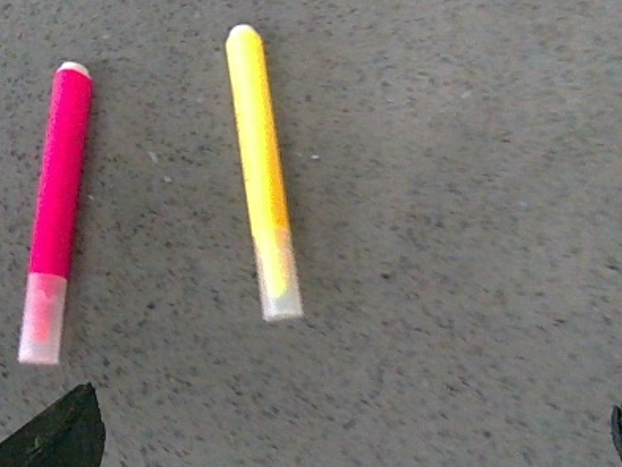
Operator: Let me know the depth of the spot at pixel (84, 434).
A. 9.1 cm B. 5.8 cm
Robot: A. 9.1 cm
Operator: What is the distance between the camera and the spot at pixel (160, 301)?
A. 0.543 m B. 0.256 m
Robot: B. 0.256 m
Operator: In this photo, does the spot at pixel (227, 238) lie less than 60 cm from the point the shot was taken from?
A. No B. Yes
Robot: B. Yes
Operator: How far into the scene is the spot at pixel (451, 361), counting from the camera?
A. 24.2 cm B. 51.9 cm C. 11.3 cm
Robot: A. 24.2 cm
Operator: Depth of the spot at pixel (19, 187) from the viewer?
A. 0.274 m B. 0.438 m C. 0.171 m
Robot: A. 0.274 m
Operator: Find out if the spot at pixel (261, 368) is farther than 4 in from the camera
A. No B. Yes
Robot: B. Yes
